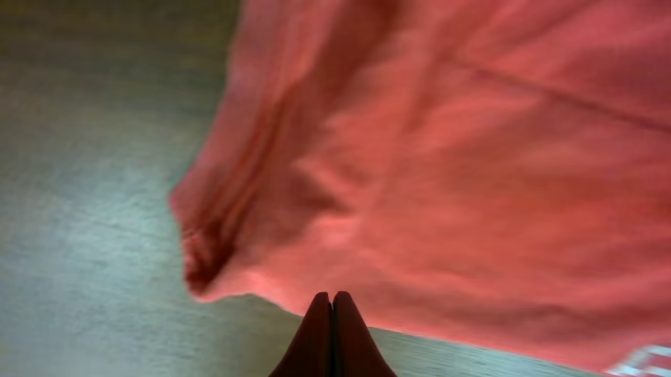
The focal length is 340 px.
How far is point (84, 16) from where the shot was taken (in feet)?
0.403

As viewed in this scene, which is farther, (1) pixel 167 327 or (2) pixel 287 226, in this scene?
(1) pixel 167 327

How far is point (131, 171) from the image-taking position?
145 mm

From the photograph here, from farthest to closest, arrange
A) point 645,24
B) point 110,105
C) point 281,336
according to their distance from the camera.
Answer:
point 281,336
point 110,105
point 645,24

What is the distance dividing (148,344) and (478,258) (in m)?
0.177

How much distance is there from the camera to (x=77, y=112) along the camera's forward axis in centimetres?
13.8

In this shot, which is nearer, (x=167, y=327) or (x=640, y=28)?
(x=640, y=28)

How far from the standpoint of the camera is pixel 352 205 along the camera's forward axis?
13.8 centimetres

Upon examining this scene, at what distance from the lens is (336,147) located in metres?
0.130

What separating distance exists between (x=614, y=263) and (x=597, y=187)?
3.6 centimetres

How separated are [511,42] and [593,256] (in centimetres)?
9.3

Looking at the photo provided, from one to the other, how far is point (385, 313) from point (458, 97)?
3.93 inches

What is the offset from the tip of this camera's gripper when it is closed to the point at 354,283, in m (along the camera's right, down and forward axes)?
(0.009, 0.008, 0.057)

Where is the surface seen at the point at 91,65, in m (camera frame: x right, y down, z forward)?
(-0.094, -0.048, 0.130)

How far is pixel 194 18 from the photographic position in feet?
0.391

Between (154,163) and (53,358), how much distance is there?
0.500 ft

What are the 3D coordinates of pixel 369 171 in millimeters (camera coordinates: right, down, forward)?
(13, -7, 132)

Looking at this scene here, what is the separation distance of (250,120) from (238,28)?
0.032m

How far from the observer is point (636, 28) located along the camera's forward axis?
107 millimetres

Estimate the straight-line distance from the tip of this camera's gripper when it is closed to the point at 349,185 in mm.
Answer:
53

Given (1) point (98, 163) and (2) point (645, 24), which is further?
(1) point (98, 163)

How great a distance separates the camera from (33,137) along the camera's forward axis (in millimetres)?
144

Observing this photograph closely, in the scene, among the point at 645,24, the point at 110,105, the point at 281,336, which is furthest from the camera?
the point at 281,336

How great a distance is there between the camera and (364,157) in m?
0.130

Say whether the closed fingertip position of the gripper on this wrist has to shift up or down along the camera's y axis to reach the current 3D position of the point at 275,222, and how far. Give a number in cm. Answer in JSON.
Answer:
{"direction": "up", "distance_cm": 2.0}

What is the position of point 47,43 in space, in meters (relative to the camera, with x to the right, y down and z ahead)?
(-0.110, -0.056, 0.128)

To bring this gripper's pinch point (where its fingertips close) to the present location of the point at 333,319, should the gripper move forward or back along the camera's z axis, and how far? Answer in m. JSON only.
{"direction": "back", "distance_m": 0.020}
